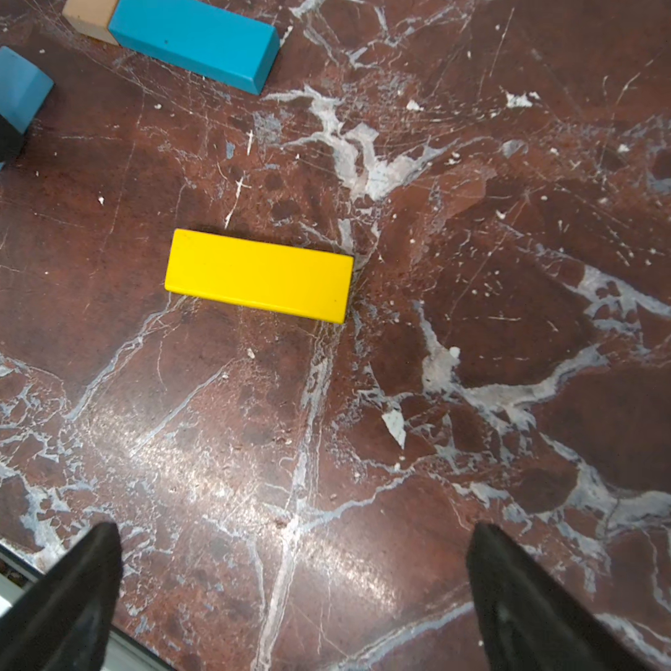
A ruler laid along the teal block @ <208, 41> would read about 9.3 centimetres.
A ruler laid along the long yellow block @ <290, 280> would read about 9.0 centimetres.
The camera sees the teal block @ <208, 41> at a depth of 21.9 centimetres.
The distance from the camera to the long yellow block @ <290, 280> is 20.0 centimetres.
